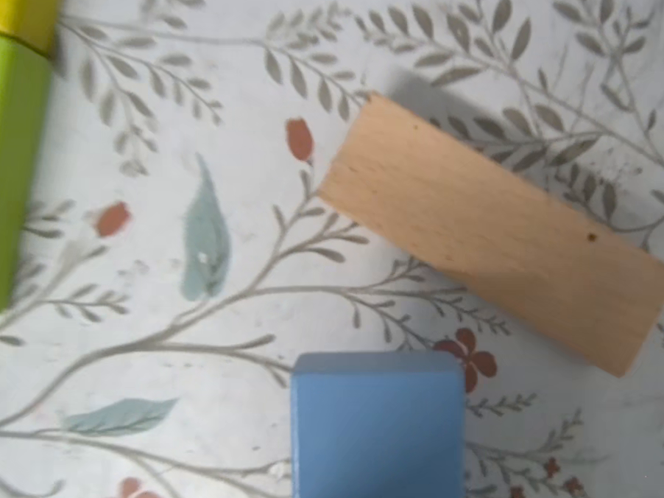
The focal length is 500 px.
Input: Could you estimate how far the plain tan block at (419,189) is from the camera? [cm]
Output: 11 cm
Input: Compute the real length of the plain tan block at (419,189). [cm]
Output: 7 cm
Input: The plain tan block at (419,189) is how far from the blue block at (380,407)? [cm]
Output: 5 cm
